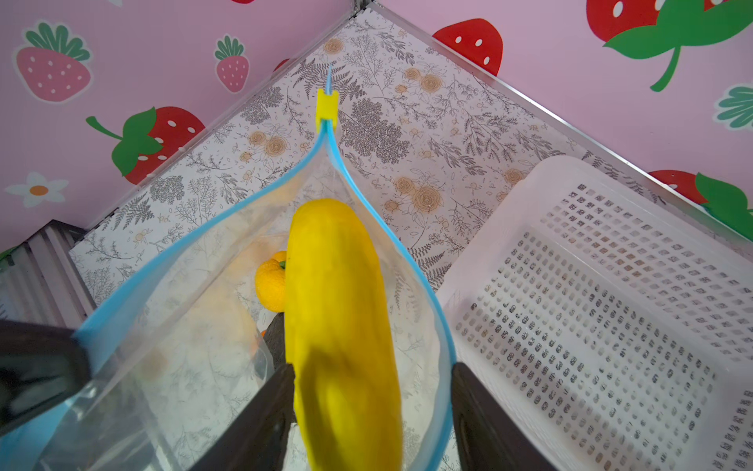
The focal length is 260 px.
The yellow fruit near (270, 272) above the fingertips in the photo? Yes.
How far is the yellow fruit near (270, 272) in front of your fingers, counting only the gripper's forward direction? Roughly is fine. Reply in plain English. That'd be 18 centimeters.
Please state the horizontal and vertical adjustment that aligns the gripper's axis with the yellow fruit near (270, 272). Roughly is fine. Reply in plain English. Aligning the claw with the yellow fruit near (270, 272) in the gripper's own frame takes 11 centimeters to the left and 8 centimeters down.
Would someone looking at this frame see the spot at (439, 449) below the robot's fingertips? Yes.
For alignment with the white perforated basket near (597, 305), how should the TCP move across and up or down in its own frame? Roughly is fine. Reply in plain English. It's 31 centimeters to the right and 16 centimeters down.
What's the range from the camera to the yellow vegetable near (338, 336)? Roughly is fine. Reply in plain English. About 10 centimeters from the camera.
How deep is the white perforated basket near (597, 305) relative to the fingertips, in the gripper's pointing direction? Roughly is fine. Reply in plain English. 21 centimeters.
